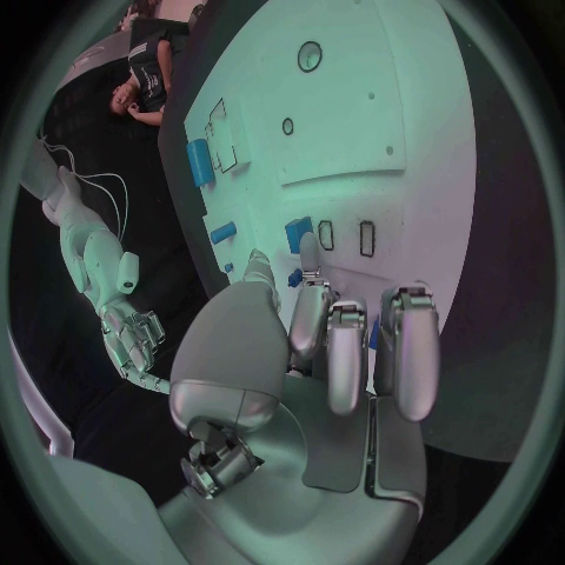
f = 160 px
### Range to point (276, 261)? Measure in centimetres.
20.6

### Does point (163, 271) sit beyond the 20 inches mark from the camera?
yes

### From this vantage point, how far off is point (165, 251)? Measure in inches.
24.7

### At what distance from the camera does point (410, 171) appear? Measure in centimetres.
7.7

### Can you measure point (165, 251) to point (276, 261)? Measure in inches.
27.7

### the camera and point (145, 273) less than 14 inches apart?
no

